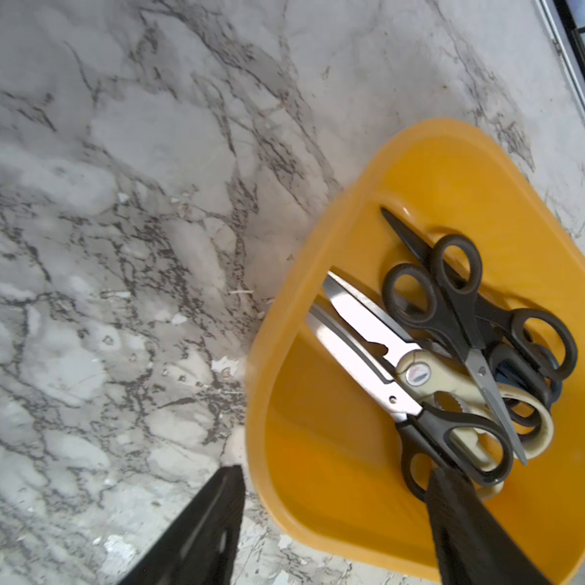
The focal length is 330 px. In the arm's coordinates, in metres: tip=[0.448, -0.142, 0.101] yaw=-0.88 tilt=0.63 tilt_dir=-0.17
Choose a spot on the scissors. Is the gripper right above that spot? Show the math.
Scissors: at (459, 324)
Going straight down, the gripper lands at: (256, 393)
Offset right in the image ≈ 0.097 m
Offset up in the image ≈ 0.031 m
Image right, in the arm's axes = (cos(yaw), sin(yaw)) = (cos(-0.88), sin(-0.88)) = (0.637, -0.771)
Image up, in the arm's axes = (-sin(yaw), cos(yaw)) = (0.771, 0.637)
Move = offset right × image right + offset up × image up = 0.097 × (0.637, -0.771) + 0.031 × (0.771, 0.637) = (0.086, -0.055) m
Target = tip + move = (0.448, -0.142) + (0.086, -0.055) = (0.534, -0.197) m
Length of the move = √(0.086² + (-0.055)²) = 0.102 m
Lined up (within 0.02 m)? 0.102 ≥ 0.02, so no
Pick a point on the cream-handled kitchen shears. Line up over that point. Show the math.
Cream-handled kitchen shears: at (416, 374)
Going straight down, the gripper lands at: (256, 393)
Offset right in the image ≈ 0.075 m
Offset up in the image ≈ 0.008 m
Image right, in the arm's axes = (cos(yaw), sin(yaw)) = (cos(-0.88), sin(-0.88)) = (0.637, -0.771)
Image up, in the arm's axes = (-sin(yaw), cos(yaw)) = (0.771, 0.637)
Move = offset right × image right + offset up × image up = 0.075 × (0.637, -0.771) + 0.008 × (0.771, 0.637) = (0.054, -0.053) m
Target = tip + move = (0.448, -0.142) + (0.054, -0.053) = (0.502, -0.195) m
Length of the move = √(0.054² + (-0.053)²) = 0.076 m
Lined up before moving (within 0.02 m)? 0.076 ≥ 0.02, so no
